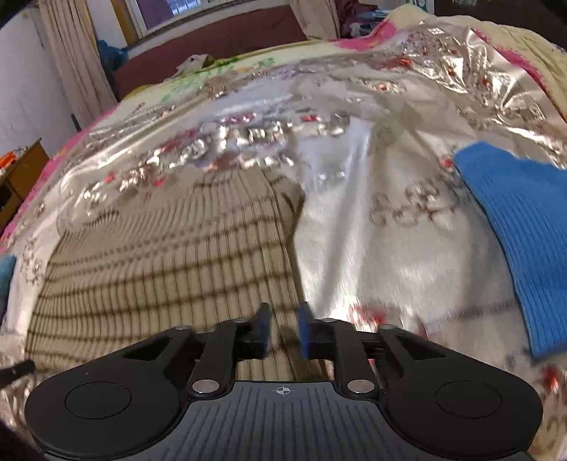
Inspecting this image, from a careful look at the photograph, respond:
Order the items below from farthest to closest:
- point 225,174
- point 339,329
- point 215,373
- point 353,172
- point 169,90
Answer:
point 169,90
point 225,174
point 353,172
point 339,329
point 215,373

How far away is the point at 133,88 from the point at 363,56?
2.040m

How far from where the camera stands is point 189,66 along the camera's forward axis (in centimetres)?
140.5

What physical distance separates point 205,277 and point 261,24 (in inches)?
81.59

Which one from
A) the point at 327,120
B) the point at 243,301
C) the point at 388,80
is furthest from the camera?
the point at 388,80

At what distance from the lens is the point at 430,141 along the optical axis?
1.012 ft

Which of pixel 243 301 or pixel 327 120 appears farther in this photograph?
pixel 327 120

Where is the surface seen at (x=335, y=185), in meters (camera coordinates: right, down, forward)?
(0.055, -0.064, 0.276)

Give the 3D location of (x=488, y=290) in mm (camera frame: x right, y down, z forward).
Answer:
(171, 38, 170)

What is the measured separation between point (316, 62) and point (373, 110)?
0.425m

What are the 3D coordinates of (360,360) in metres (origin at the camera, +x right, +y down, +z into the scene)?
(0.021, 0.032, 0.066)

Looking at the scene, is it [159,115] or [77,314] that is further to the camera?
[159,115]

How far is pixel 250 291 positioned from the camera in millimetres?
210

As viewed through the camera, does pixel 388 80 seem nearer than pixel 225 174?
No

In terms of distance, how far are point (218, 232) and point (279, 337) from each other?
0.124m

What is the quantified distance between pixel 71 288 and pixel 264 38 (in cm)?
202.6

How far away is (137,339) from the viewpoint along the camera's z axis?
0.207 meters

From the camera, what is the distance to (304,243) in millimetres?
240

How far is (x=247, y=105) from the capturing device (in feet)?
1.651

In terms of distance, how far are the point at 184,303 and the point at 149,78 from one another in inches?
90.33

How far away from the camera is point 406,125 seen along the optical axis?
0.328 metres

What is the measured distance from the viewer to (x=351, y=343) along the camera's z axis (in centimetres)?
7.8

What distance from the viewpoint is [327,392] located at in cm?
5.4
